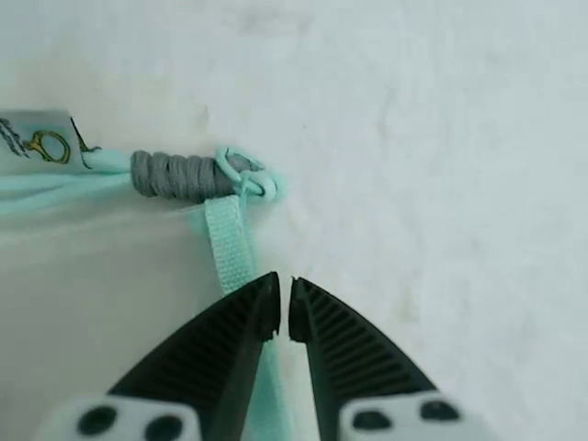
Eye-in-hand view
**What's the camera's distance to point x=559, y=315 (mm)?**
175 millimetres

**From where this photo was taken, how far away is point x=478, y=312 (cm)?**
17.2 centimetres

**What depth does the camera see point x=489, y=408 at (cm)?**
16.8 centimetres

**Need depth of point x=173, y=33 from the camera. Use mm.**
184 millimetres

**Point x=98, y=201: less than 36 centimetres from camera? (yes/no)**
Yes

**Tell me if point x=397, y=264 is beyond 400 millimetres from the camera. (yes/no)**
No

